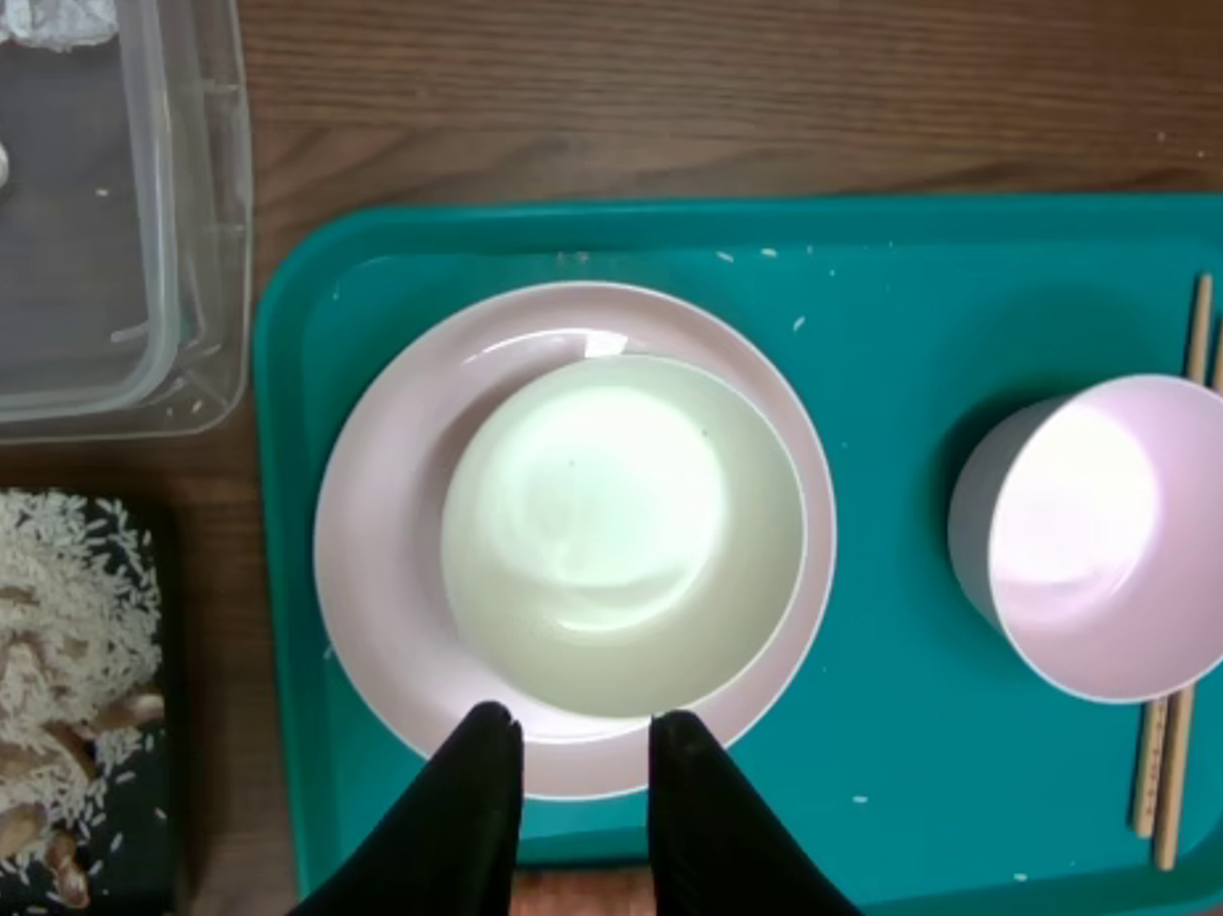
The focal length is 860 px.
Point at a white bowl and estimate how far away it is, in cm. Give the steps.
Pixel: (623, 506)
Endpoints: (623, 356), (623, 716)
Size in pixels = 716 - 356 = 360 px
Actual size: about 12.2 cm
Depth = focal length * actual size / size in pixels = 860 * 12.2 / 360 = 29.1 cm
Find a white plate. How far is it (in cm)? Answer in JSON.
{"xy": [536, 329], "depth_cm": 29.6}
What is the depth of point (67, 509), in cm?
29.5
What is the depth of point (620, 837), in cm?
33.8
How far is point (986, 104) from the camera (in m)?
0.336
